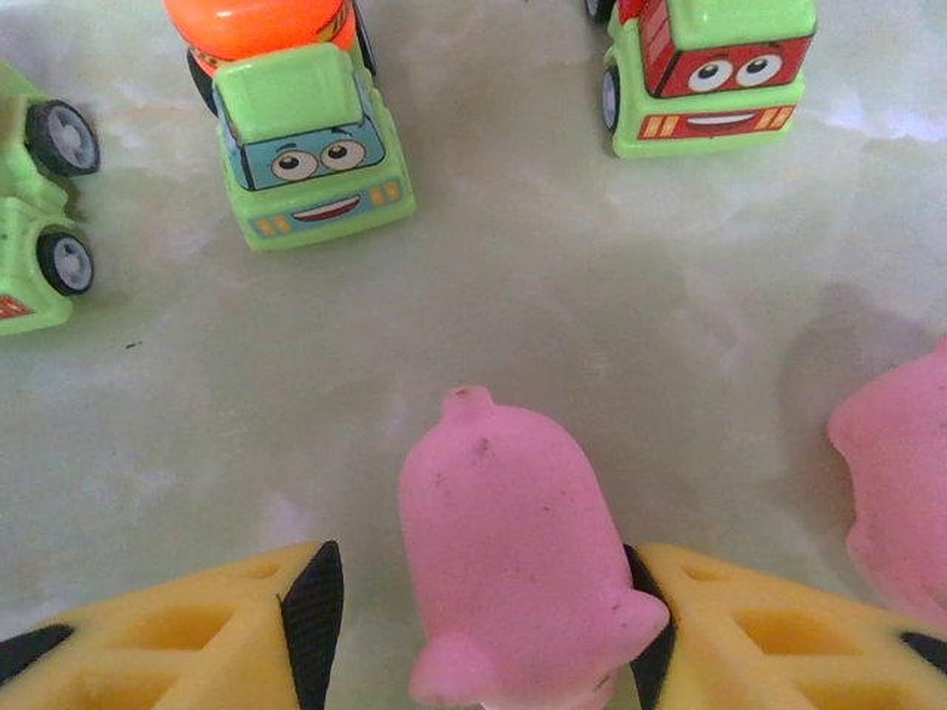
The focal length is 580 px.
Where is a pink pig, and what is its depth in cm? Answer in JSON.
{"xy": [534, 614], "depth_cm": 7.2}
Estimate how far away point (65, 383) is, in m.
0.105
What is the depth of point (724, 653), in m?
0.058
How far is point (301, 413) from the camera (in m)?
0.103
